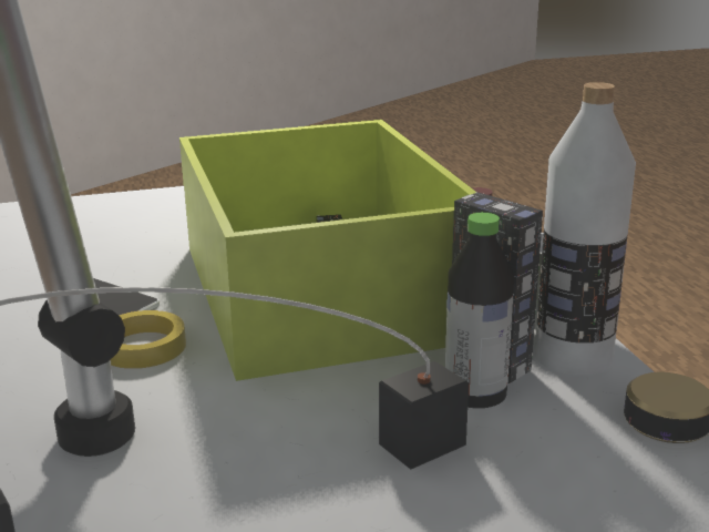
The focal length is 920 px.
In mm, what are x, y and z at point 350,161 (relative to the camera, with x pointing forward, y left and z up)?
(1370, 6, 156)

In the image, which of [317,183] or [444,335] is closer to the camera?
[444,335]

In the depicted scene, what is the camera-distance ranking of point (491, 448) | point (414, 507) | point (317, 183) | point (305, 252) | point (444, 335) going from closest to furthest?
point (414, 507) → point (491, 448) → point (305, 252) → point (444, 335) → point (317, 183)

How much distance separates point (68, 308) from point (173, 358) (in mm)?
242

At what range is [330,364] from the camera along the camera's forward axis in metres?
1.036

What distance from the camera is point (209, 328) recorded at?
1125mm

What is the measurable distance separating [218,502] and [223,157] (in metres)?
0.619

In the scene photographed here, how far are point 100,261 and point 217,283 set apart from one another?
337 mm

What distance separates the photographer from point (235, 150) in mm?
1313

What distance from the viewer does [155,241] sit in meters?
1.393

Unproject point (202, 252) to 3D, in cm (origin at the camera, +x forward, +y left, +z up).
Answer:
(118.6, 19.7, 1.8)

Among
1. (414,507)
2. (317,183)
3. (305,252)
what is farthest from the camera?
(317,183)

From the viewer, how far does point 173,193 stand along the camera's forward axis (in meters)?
1.596

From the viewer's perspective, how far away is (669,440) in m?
0.886

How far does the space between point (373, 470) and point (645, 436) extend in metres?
0.273

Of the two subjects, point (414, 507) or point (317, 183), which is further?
point (317, 183)

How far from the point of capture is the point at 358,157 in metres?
1.372

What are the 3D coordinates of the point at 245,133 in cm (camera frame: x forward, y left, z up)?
(130.9, 15.6, 18.9)

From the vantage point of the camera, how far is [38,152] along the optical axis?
0.763 metres

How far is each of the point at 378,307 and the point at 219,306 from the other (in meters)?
0.188

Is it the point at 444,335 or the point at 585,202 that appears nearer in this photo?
the point at 585,202

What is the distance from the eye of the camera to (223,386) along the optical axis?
999mm

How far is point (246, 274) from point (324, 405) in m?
0.159
